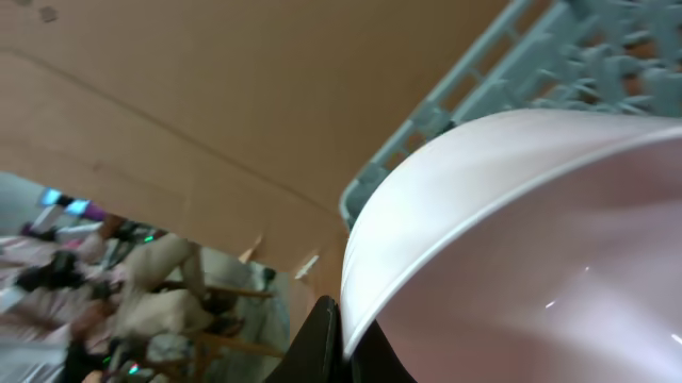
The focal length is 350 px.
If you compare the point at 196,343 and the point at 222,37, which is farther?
the point at 196,343

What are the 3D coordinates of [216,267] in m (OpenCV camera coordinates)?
(-0.755, 0.455, 2.084)

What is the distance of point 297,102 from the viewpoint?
1.394 ft

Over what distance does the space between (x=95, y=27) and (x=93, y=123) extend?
0.338 feet

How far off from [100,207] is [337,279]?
0.33 meters

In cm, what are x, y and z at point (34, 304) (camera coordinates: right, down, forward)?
(-116.7, 42.8, 130.2)

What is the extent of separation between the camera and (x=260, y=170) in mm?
466

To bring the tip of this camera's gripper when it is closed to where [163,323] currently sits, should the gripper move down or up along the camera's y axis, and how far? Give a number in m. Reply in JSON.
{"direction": "down", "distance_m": 0.527}

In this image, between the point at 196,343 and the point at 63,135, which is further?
the point at 196,343

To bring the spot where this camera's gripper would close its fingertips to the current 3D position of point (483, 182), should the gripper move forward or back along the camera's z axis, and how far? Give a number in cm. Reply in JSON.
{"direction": "back", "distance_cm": 1.9}

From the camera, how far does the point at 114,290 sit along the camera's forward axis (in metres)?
1.50

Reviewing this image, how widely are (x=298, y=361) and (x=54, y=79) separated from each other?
42.2cm

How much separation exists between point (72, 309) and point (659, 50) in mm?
1812

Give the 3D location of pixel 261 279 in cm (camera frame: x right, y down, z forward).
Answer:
(-51.1, 55.4, 219.9)

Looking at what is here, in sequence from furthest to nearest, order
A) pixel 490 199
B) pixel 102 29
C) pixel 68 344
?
1. pixel 68 344
2. pixel 102 29
3. pixel 490 199

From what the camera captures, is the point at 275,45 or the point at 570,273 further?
the point at 275,45

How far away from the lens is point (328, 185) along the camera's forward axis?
51.0 cm

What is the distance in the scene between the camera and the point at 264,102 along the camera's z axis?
414 millimetres

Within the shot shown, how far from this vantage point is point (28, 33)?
318 mm

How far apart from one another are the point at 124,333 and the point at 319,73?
58.27 inches

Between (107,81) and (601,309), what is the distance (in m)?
0.44

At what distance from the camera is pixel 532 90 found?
37.6cm

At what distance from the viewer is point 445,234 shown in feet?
0.23

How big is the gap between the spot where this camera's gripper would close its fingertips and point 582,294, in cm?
11.5

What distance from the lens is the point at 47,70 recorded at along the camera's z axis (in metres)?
0.34

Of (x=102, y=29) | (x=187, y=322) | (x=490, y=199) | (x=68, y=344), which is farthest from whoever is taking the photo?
(x=187, y=322)

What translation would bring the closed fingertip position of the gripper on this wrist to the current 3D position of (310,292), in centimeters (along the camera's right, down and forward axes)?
(-5.1, 13.1, 47.4)
